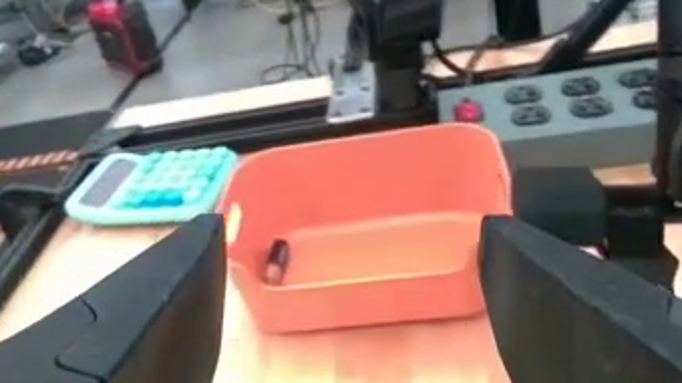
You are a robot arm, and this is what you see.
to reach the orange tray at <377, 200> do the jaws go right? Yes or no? yes
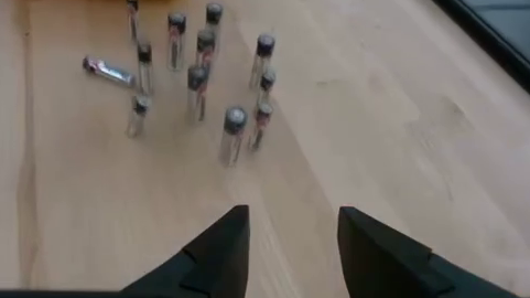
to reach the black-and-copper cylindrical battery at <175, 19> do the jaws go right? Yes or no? no
